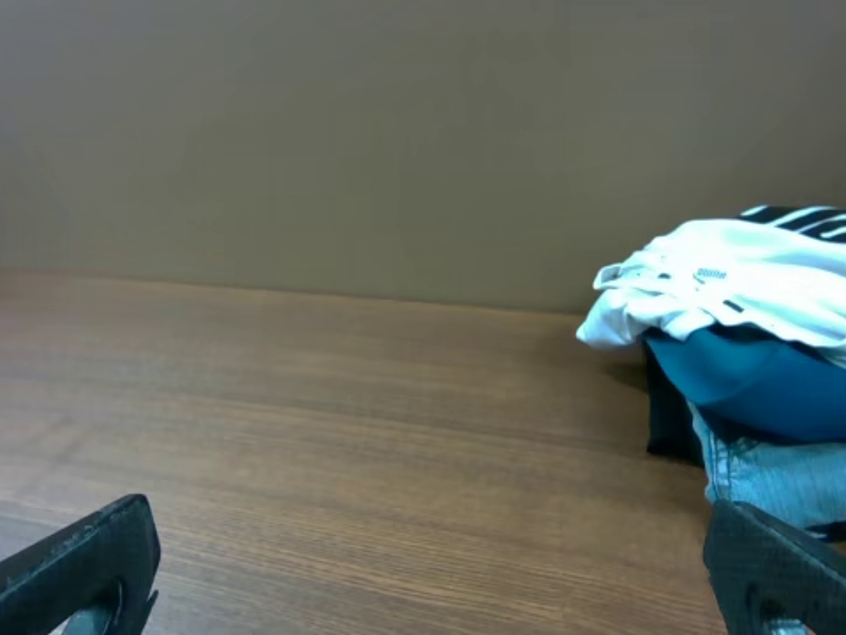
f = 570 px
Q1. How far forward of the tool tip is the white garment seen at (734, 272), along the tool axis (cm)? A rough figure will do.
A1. 30 cm

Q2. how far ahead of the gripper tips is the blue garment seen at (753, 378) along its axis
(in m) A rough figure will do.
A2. 0.20 m

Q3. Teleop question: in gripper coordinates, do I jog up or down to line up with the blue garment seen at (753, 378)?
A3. down

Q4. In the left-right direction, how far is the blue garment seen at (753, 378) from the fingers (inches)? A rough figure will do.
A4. right: 7 in

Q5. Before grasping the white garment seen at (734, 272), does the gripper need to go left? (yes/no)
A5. no

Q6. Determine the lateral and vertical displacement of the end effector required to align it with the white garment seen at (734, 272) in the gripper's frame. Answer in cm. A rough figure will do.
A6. right: 20 cm; down: 7 cm

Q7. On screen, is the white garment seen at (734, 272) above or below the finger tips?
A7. above

